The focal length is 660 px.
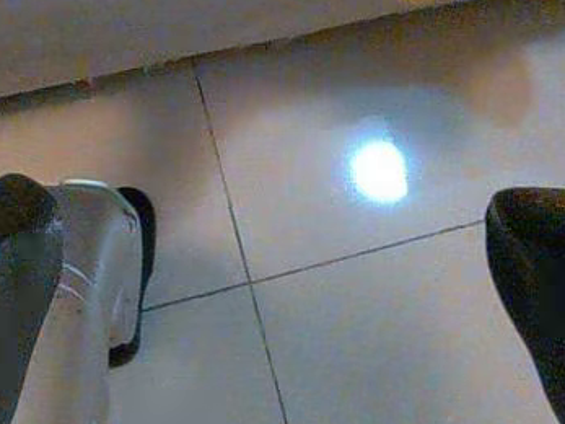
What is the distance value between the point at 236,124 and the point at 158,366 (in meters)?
0.264

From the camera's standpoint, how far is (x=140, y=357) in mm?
668

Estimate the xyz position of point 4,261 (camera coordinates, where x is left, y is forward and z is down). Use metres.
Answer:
(0.034, 0.078, 0.006)

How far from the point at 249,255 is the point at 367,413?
0.657ft

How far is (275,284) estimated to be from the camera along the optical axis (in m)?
0.705

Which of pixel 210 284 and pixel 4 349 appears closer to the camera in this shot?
pixel 4 349

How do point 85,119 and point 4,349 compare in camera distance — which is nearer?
point 4,349

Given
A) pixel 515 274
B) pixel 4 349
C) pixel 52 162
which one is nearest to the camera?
pixel 4 349

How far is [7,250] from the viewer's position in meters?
0.079

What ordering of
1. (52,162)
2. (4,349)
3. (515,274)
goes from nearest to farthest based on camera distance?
(4,349)
(515,274)
(52,162)

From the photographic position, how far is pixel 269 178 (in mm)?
716

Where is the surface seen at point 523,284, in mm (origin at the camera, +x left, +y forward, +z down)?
(-34, 99, 10)

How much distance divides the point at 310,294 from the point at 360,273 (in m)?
0.060

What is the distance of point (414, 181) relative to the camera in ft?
2.447

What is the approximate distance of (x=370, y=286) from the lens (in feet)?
2.372

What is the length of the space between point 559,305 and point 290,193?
630 mm

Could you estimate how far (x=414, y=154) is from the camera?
74.9 centimetres

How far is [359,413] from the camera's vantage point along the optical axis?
0.707 meters

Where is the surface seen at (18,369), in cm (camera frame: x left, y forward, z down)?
(3.5, 8.6, 2.1)

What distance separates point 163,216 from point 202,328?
0.123 metres

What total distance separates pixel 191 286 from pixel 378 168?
0.241 metres

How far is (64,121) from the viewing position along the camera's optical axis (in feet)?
2.223

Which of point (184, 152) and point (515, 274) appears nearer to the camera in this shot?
point (515, 274)
